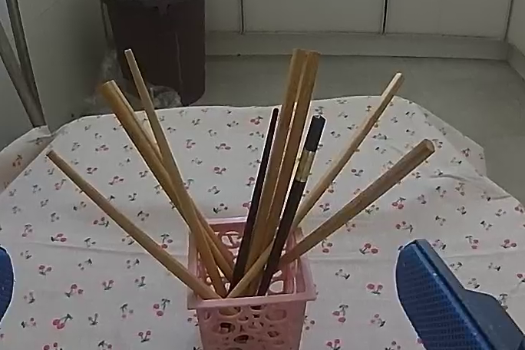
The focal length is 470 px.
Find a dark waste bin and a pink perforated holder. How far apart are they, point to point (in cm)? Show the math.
Dark waste bin: at (153, 8), depth ≈ 100.9 cm
Pink perforated holder: at (247, 333), depth ≈ 28.4 cm
Gap in the image plane ≈ 40.2 cm
Depth gap = 100.9 − 28.4 = 72.5 cm
Straight-line distance = √(gap in the image plane² + depth gap²) = √(40.2² + 72.5²) = 82.9 cm
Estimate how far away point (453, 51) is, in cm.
127.7
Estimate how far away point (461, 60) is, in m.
1.28
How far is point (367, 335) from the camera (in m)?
0.34
